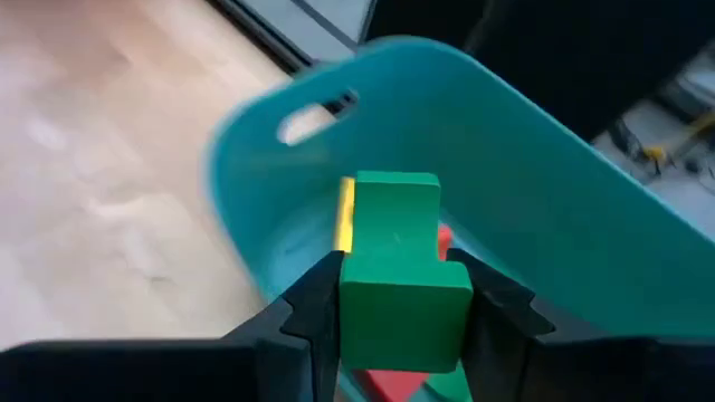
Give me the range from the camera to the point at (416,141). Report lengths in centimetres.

28.0 centimetres

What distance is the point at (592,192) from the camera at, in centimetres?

21.6 centimetres

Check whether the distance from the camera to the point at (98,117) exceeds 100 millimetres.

yes

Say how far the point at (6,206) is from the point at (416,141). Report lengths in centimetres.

28.0 centimetres

